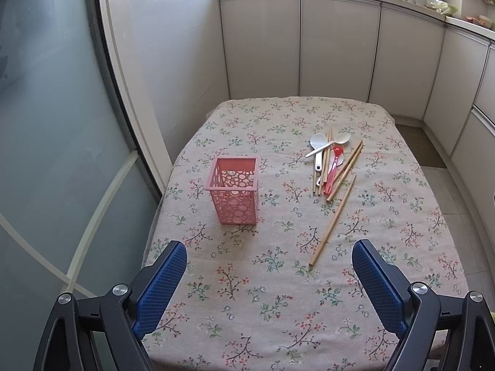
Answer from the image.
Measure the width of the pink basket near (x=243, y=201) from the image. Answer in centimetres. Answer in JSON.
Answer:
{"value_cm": 7.6}
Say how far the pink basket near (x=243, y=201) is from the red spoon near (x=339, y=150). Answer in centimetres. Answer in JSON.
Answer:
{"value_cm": 31.3}
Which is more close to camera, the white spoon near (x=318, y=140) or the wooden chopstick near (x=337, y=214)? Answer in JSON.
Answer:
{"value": "wooden chopstick"}
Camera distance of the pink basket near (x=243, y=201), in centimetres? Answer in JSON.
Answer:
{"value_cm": 35.4}
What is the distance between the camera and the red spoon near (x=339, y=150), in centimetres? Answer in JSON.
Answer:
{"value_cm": 55.1}
